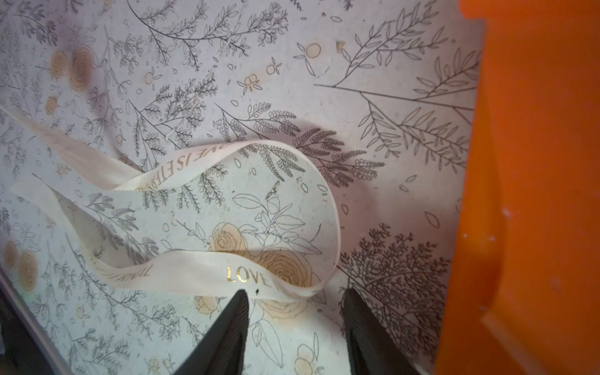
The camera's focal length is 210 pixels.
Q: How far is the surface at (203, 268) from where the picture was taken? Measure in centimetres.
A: About 14.0 cm.
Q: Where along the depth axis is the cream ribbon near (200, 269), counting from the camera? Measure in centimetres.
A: About 14.1 cm.
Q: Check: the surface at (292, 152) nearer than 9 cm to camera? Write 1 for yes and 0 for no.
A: 0
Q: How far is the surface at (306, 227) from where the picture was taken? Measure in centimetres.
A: About 11.8 cm.
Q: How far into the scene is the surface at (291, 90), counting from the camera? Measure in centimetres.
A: About 12.4 cm.
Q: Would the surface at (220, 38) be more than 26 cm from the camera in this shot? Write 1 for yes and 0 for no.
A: 0
